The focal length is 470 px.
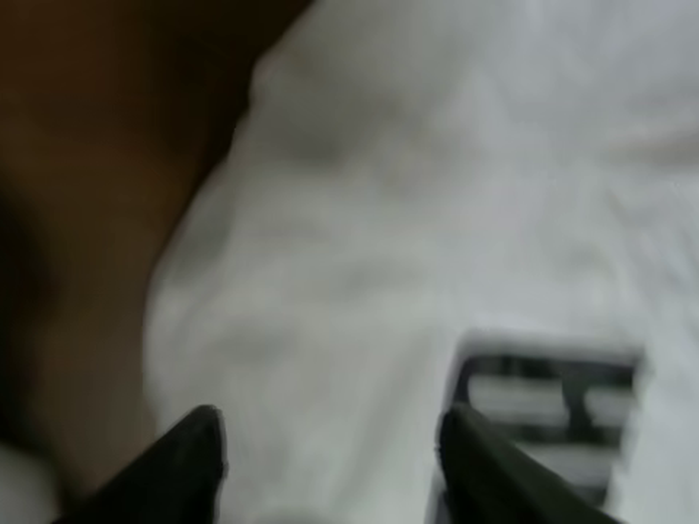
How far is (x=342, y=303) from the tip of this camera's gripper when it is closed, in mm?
80

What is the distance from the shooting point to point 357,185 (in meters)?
0.167

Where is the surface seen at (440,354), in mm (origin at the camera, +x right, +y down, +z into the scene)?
(35, 36, 184)

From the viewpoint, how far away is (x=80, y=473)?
16.4 cm

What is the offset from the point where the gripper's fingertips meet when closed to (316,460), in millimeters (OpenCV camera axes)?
(-8, 42, 85)

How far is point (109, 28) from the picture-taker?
144mm

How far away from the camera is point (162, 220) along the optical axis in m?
0.156

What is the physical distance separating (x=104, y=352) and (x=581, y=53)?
0.663 feet

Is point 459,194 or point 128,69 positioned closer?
point 128,69

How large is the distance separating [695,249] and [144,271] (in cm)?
21.6

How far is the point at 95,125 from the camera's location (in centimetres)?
14.8

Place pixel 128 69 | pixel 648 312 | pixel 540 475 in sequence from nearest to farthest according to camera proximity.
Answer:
pixel 540 475
pixel 128 69
pixel 648 312

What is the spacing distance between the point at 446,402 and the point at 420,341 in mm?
28

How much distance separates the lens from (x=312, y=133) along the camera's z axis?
161 mm

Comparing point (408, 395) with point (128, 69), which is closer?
point (128, 69)

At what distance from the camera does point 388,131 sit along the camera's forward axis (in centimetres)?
16.6

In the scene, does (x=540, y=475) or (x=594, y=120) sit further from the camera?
(x=594, y=120)

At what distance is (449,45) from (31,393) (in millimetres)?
188

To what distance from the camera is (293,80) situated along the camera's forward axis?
0.517 ft

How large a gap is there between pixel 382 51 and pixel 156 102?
0.077 metres

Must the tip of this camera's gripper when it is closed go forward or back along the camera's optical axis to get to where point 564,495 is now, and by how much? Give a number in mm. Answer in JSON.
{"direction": "back", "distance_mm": 35}

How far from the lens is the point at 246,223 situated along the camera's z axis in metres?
0.162

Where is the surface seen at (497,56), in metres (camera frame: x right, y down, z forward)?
(0.053, -0.073, 0.170)

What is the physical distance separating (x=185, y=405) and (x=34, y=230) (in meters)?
0.078

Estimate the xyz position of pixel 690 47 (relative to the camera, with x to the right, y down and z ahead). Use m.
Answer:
(0.130, -0.082, 0.184)

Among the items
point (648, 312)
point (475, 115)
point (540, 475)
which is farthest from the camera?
point (648, 312)

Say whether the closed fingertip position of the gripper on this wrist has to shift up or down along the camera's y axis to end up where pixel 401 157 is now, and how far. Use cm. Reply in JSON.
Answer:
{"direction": "up", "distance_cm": 7.1}
